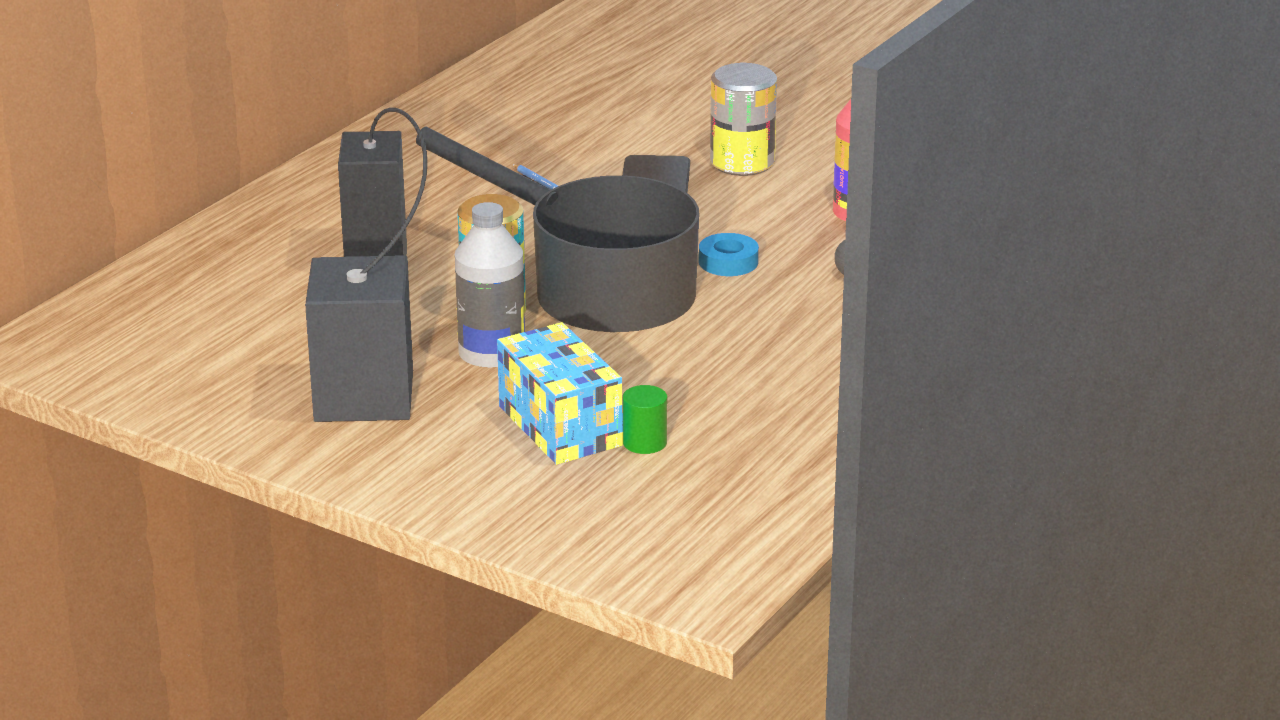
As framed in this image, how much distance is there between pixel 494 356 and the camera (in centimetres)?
263.2

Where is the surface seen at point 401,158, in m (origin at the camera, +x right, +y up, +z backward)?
(-0.248, 0.210, -2.779)

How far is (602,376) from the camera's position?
247.2 cm

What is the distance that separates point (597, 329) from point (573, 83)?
61.7cm

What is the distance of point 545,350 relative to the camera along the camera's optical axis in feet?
8.25

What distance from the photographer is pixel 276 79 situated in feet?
9.88

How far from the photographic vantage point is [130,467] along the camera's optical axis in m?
2.97

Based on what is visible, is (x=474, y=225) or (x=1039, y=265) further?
(x=474, y=225)

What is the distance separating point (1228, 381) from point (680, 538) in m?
0.78

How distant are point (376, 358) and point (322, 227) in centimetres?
42.6

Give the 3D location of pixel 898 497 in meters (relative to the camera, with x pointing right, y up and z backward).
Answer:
(0.207, -0.110, -2.139)

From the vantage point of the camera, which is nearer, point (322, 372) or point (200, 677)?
point (322, 372)

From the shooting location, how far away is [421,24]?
3.23 metres

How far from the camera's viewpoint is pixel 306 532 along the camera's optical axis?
3.31 metres

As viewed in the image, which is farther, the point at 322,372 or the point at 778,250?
the point at 778,250

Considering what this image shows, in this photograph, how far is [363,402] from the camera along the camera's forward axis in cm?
253.7

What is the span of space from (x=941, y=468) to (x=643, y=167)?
90.1cm

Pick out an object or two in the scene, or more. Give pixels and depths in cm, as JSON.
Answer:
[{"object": "bottle", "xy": [488, 287], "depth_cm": 259.4}, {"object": "box", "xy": [560, 392], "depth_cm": 244.7}]
